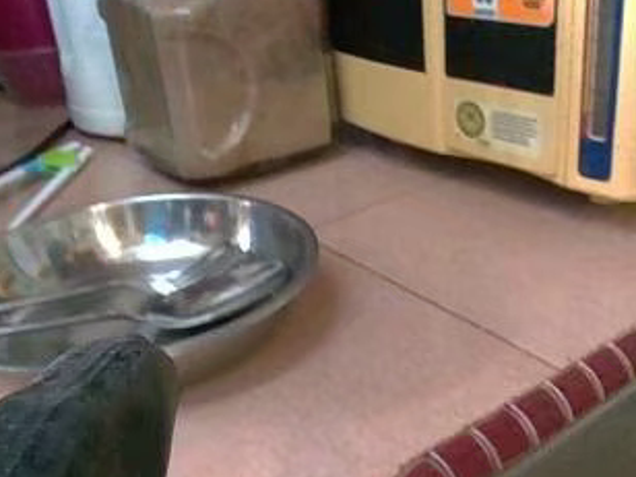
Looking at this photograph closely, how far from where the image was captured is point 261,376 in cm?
32.2

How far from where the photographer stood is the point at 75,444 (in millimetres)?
72

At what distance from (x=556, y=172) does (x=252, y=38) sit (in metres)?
0.189

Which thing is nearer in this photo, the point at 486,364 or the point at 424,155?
the point at 486,364

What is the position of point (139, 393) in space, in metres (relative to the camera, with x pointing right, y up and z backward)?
(-0.019, -0.017, -0.089)

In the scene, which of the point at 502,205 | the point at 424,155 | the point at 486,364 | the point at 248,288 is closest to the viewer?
the point at 486,364

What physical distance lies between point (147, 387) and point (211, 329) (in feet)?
0.754

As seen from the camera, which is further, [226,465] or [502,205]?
[502,205]

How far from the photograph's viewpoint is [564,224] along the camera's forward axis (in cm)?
41.9

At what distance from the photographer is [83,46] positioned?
591 millimetres

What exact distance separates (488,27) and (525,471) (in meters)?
0.231

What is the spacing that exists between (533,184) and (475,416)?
21.2cm

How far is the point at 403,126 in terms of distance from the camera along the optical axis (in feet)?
1.597

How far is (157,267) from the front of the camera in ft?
1.309

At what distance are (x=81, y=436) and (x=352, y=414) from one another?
0.754 ft

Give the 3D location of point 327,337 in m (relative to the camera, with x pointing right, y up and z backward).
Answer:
(0.004, -0.042, -0.344)

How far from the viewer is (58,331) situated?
1.130ft

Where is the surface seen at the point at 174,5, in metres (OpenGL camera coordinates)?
(-0.077, 0.125, -0.466)

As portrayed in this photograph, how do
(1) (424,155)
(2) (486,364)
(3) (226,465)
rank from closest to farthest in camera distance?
(3) (226,465) → (2) (486,364) → (1) (424,155)

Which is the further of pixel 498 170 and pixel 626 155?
pixel 498 170

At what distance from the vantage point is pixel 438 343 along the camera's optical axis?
0.332 m

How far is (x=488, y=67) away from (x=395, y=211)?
90mm

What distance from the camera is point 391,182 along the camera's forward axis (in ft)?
1.606
